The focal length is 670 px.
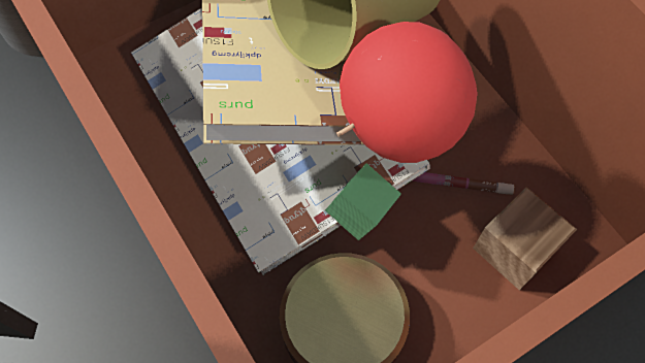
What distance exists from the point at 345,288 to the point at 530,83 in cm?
20.7

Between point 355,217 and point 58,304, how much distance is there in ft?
0.731

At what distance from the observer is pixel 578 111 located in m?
0.459

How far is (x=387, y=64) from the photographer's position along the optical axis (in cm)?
32.9

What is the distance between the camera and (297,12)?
423mm

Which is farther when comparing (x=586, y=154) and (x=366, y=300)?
(x=586, y=154)

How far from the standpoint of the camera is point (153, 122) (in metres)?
0.530

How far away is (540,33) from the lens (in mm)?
454

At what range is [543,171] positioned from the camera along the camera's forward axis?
0.510 meters

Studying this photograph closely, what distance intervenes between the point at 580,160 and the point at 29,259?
406 mm

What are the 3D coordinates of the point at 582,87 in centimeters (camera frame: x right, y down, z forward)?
(17.3, -6.3, 44.2)

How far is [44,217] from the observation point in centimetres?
50.0

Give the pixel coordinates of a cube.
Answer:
[362, 202]

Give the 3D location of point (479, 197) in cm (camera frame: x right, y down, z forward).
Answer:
(11.8, 1.2, 50.1)

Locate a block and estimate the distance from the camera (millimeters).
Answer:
[523,237], 440 millimeters

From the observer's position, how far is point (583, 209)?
496 mm

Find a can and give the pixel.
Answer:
(344, 320)

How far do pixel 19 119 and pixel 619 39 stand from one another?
439 mm
